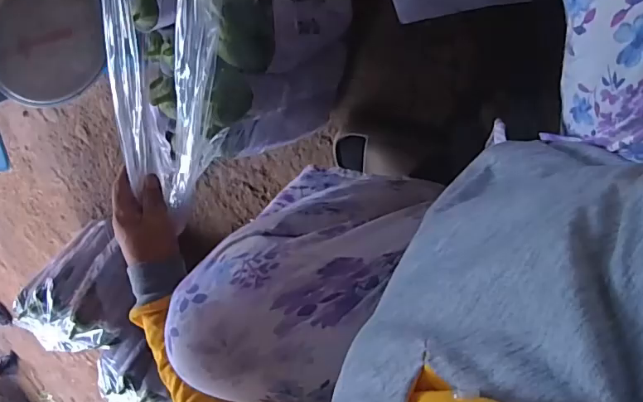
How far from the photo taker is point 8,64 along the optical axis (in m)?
0.638

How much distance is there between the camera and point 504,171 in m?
0.339

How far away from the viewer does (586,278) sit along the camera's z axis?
0.166 meters

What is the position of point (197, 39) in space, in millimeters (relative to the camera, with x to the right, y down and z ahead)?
(-99, -131, 389)

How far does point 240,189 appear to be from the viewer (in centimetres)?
85.6

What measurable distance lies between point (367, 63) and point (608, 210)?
0.527m

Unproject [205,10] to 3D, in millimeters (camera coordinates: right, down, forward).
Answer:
(-91, -153, 379)

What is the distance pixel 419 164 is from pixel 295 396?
37.4cm

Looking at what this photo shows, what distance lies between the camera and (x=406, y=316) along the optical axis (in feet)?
0.847

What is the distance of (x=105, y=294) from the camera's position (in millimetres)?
889

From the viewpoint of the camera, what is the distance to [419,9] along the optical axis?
23.82 inches

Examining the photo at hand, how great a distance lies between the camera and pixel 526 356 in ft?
0.591

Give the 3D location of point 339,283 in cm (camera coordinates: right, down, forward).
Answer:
(1.4, 6.4, 39.3)

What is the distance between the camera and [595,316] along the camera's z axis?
0.155 metres
